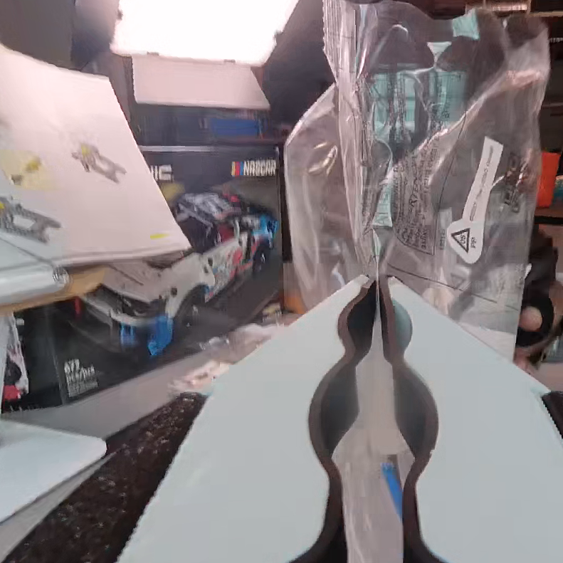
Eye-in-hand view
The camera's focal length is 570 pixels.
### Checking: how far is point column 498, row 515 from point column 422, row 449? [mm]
28 millimeters.

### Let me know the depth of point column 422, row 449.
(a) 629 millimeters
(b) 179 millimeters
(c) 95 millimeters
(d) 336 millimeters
c

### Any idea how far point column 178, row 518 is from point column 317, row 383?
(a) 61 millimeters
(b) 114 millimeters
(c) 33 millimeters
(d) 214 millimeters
c

